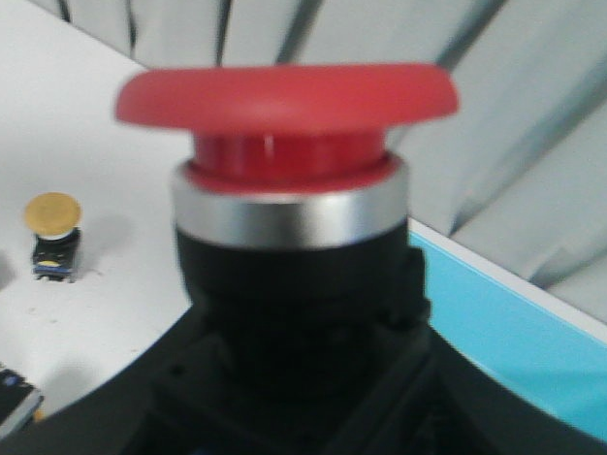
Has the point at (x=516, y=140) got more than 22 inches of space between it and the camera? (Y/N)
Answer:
N
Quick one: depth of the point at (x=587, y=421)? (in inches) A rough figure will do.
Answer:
16 inches
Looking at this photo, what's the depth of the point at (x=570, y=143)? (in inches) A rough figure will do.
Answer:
16 inches
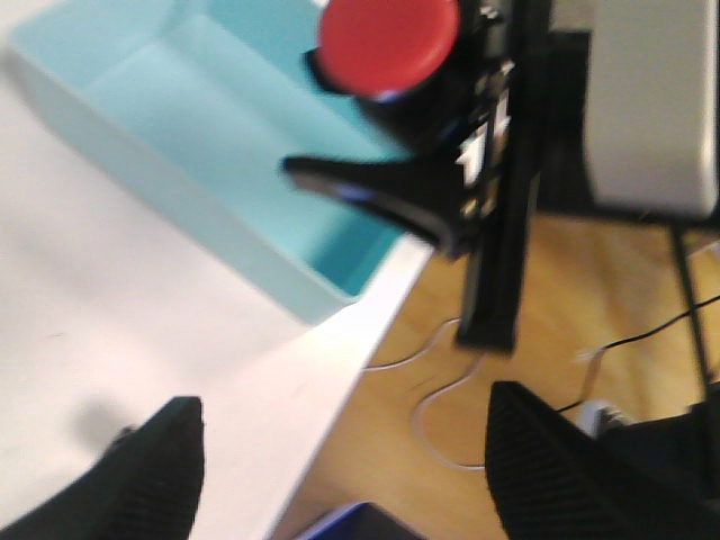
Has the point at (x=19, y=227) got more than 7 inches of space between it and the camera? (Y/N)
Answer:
Y
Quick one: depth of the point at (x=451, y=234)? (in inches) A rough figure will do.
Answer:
8 inches
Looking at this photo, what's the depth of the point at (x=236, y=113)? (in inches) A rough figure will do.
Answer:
21 inches
